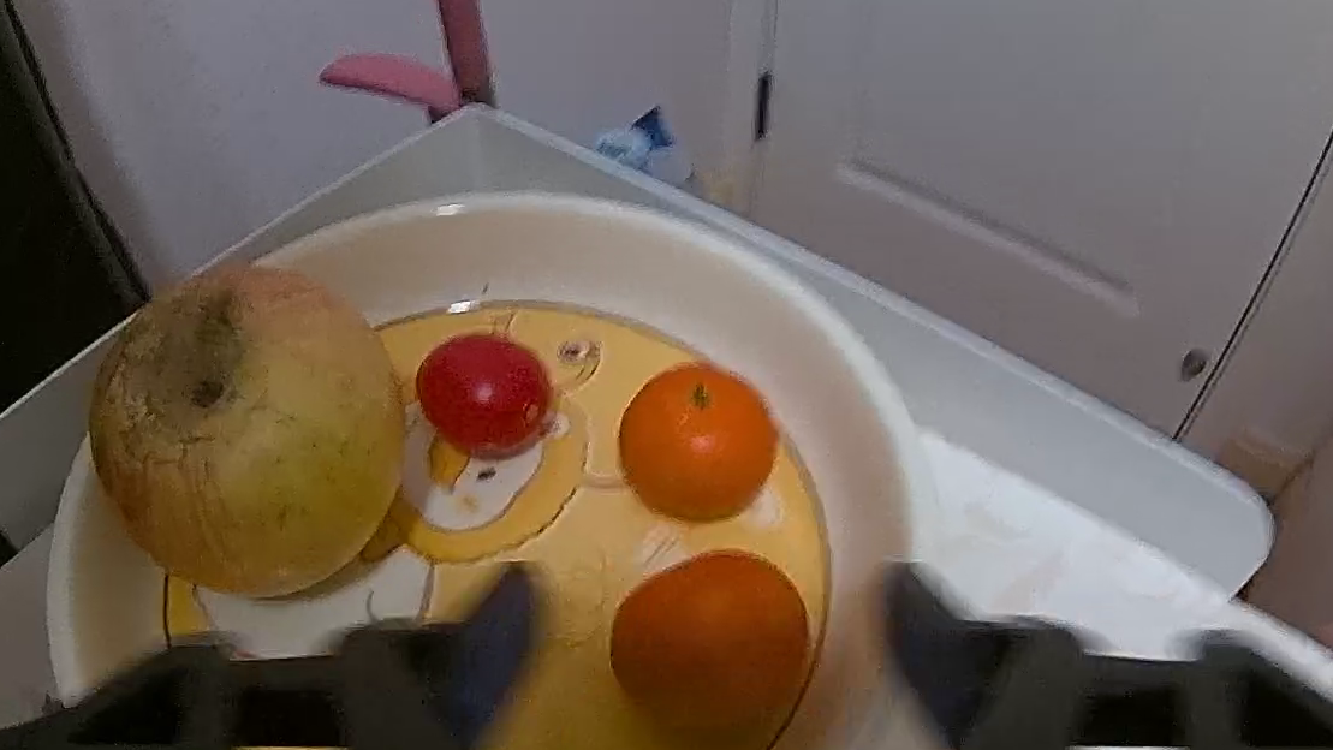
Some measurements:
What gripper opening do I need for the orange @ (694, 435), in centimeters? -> About 3.6 centimeters
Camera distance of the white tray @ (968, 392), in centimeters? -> About 22.3 centimeters
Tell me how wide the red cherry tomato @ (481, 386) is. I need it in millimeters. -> About 34 millimeters
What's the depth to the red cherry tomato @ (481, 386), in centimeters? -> About 21.0 centimeters
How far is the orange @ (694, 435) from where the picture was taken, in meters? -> About 0.198 meters
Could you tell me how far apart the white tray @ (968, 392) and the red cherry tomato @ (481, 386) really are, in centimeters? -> About 12.1 centimeters
